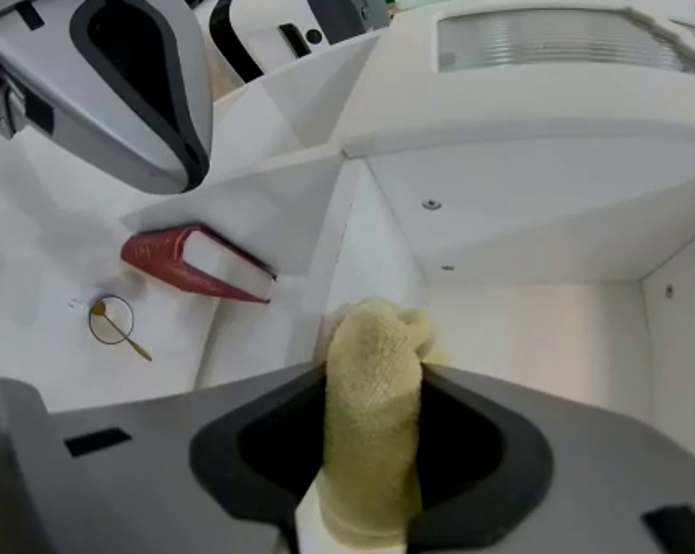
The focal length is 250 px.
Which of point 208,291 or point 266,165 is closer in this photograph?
point 266,165

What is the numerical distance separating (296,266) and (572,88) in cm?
37.2

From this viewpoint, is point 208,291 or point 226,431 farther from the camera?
point 208,291

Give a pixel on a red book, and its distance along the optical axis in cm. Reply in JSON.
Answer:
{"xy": [200, 262], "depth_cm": 30.6}

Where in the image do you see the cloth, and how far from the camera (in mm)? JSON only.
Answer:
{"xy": [373, 406], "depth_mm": 77}

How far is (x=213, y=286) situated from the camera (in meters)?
0.368

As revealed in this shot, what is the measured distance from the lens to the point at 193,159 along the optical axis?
92 mm

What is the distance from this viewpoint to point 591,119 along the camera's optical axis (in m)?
0.072

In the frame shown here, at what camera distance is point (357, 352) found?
0.273ft

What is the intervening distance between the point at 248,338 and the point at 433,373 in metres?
0.427

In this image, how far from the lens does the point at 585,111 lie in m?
0.072

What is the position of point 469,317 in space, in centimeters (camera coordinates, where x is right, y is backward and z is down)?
(15.7, -30.1, 5.6)

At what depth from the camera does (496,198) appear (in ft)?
0.491

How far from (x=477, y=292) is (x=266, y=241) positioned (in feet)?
0.944

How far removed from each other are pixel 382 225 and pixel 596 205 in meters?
0.162

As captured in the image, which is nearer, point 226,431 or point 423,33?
point 226,431

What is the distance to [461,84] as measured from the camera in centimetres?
11.3

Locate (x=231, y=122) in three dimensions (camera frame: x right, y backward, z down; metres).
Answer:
(-0.193, -0.340, -0.241)

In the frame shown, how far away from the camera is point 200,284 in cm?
37.9
